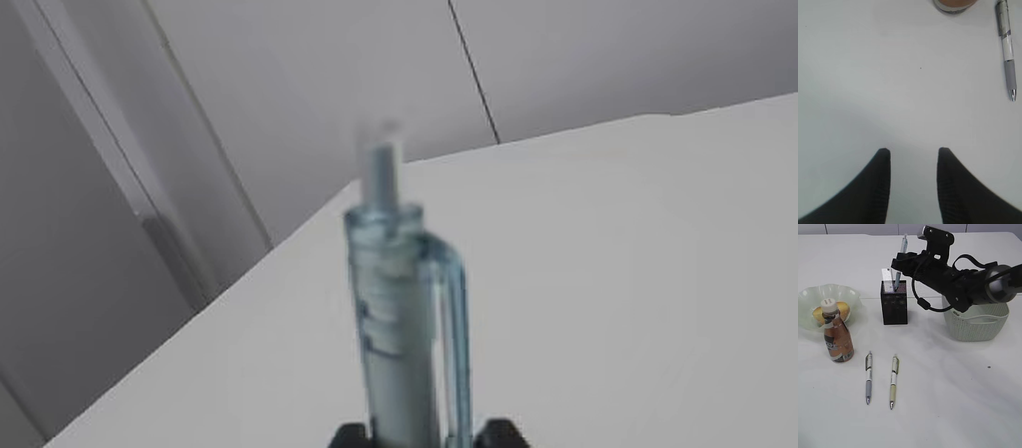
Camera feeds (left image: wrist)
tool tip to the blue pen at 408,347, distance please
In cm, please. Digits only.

2.8

